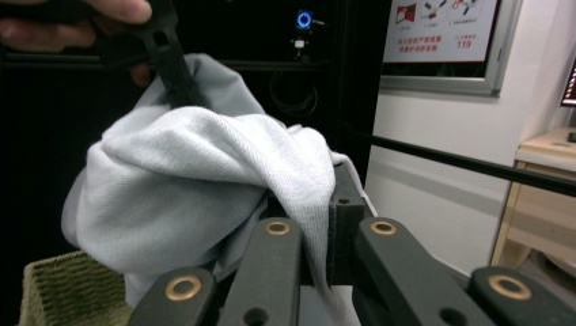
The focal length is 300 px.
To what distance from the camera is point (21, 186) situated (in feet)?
2.723

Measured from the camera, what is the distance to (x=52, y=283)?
0.410m

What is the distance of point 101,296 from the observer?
453 millimetres

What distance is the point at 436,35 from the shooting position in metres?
1.342

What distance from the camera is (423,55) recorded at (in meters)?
1.406

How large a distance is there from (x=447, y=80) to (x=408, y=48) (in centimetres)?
26.5

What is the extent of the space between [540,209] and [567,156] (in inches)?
9.31

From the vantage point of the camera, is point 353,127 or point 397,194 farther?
point 397,194

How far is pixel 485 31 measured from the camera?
1193 millimetres

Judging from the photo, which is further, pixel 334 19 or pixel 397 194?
pixel 397 194

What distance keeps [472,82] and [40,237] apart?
1680 mm

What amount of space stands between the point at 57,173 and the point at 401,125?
4.756ft

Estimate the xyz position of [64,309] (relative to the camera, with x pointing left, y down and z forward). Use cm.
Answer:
(32.5, 21.4, 42.8)

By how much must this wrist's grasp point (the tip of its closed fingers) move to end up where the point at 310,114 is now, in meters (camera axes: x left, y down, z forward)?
(-0.110, -0.256, 1.425)

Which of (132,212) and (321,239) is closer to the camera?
(321,239)

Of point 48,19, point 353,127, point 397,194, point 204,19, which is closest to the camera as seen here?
point 48,19

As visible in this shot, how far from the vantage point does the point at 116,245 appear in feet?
0.358

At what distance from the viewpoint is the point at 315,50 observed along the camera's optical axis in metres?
1.398

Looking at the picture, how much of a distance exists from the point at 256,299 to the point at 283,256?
13 mm

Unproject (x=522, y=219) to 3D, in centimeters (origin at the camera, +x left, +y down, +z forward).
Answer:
(-97.2, 23.5, 121.2)

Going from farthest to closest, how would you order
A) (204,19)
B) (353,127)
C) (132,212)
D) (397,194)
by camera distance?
(397,194), (353,127), (204,19), (132,212)

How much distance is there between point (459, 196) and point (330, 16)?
1.032 metres

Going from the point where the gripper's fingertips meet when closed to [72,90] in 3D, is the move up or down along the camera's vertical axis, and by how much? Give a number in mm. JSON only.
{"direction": "up", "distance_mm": 217}

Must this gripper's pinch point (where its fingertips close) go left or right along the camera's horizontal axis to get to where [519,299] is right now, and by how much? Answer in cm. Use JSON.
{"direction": "right", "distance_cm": 3.2}

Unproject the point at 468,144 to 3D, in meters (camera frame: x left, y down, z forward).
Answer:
(-0.799, -0.080, 1.300)

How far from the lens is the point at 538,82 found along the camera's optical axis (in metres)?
1.116

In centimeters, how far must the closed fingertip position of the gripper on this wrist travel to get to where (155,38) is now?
14.7
